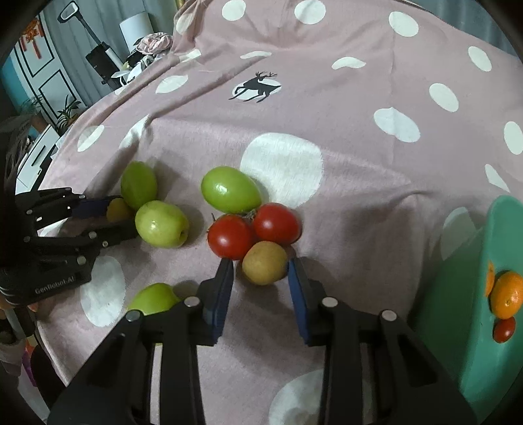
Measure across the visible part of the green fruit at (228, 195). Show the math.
Physical size ≈ 3.2 cm
Endpoints: (219, 210), (243, 173)
Size in the image = √((243 - 219)² + (210 - 173)²) = 44 px
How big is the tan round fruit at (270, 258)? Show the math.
Physical size ≈ 2.7 cm
Endpoints: (249, 280), (282, 247)
Size in the image = √((282 - 249)² + (280 - 247)²) = 47 px
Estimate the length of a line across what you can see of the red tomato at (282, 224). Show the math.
Physical size ≈ 3.1 cm
Endpoints: (254, 217), (301, 230)
Size in the image = √((301 - 254)² + (230 - 217)²) = 49 px
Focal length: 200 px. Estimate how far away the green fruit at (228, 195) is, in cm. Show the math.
Depth = focal length × physical size / size in the image = 200 × 3.2 / 44 = 14.5 cm
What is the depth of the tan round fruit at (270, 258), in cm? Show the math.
Depth = focal length × physical size / size in the image = 200 × 2.7 / 47 = 11.5 cm
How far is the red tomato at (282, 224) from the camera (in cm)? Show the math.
Depth = focal length × physical size / size in the image = 200 × 3.1 / 49 = 12.7 cm
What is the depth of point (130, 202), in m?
0.15
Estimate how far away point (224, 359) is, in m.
0.10
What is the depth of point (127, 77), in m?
0.43
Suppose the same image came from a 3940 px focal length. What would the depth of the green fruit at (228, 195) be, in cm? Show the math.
Depth = focal length × physical size / size in the image = 3940 × 3.2 / 44 = 286.5 cm
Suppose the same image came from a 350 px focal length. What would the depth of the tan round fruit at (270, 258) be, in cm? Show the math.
Depth = focal length × physical size / size in the image = 350 × 2.7 / 47 = 20.1 cm
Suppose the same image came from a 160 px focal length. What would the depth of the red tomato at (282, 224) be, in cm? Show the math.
Depth = focal length × physical size / size in the image = 160 × 3.1 / 49 = 10.1 cm
